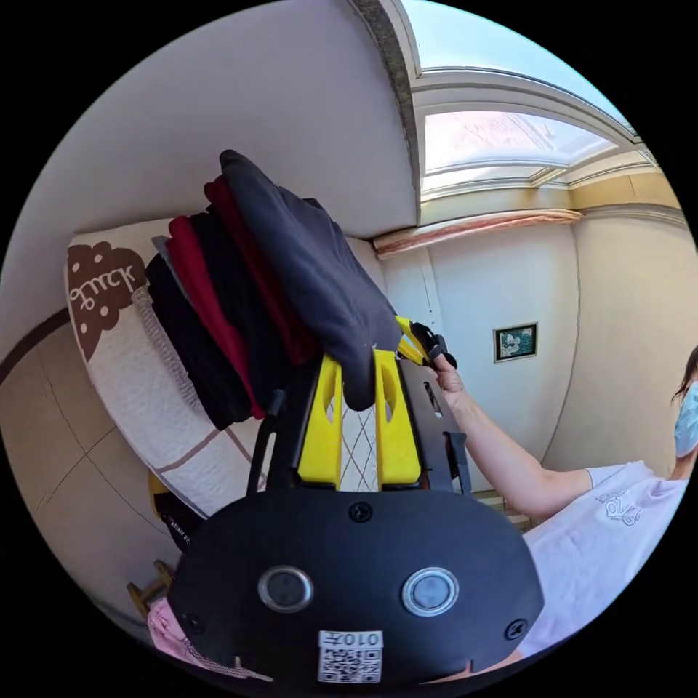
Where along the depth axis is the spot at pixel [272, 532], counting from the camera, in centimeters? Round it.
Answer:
4
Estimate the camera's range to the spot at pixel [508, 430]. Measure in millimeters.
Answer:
2058
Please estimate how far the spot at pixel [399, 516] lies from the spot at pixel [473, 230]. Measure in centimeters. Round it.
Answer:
163
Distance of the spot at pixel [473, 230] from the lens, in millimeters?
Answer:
1102
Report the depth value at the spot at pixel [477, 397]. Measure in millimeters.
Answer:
2011
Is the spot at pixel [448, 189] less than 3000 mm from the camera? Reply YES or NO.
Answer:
YES
